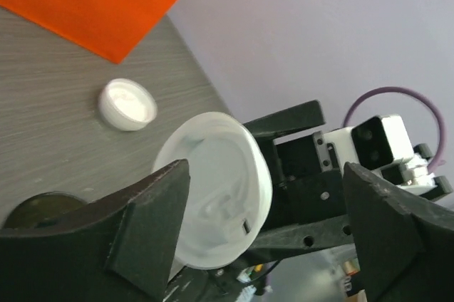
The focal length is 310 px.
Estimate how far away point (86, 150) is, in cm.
46.0
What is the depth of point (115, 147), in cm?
50.2
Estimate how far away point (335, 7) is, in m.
0.702
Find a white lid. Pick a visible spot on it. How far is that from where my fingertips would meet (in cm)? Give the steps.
Where the fingertips would meet: pixel (265, 170), depth ≈ 14.9 cm
White lid: pixel (211, 141), depth ≈ 20.4 cm
Ahead = object depth - fingertip depth = 20.4 - 14.9 = 5.5 cm
Right of the fingertips ≈ -3.7 cm
Down from the fingertips ≈ -1.2 cm
Total distance = √(ahead² + right² + down²) = √(5.5² + (-3.7)² + (-1.2)²) = 6.7 cm
